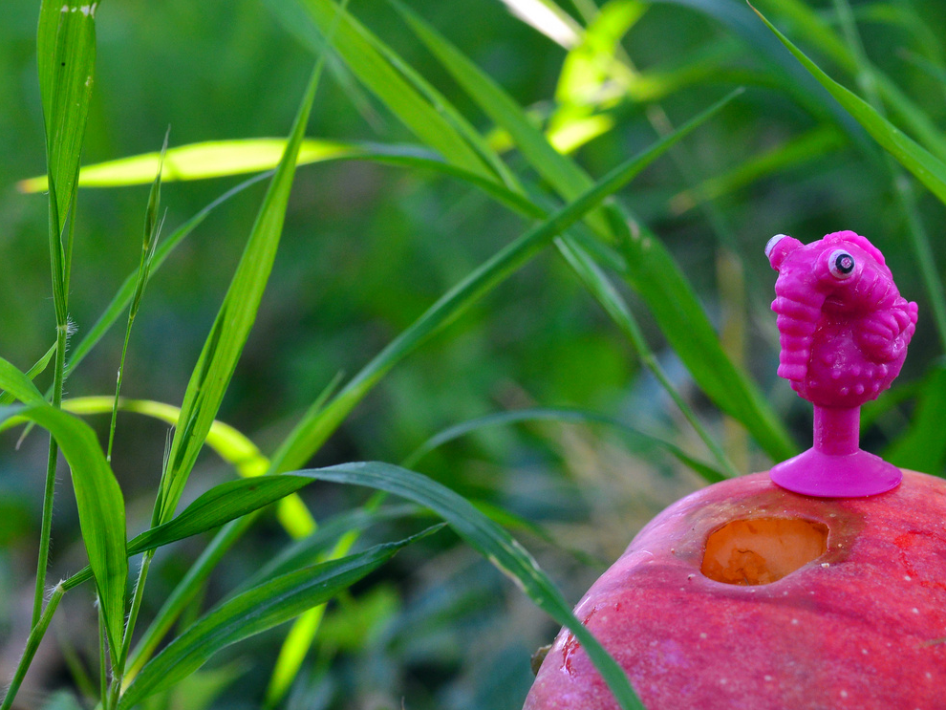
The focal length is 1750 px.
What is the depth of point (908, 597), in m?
0.231
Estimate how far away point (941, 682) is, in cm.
22.4
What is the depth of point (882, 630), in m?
0.227
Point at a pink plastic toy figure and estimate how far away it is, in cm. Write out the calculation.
Pixel: (839, 355)
Edge pixels: (835, 234), (842, 497)
Size in the image = sqrt((842 - 835)**2 + (497 - 234)**2) = 263 px
True size ~ 3.7 cm
Distance = focal length * true size / size in the image = 1750 * 3.7 / 263 = 24.6 cm
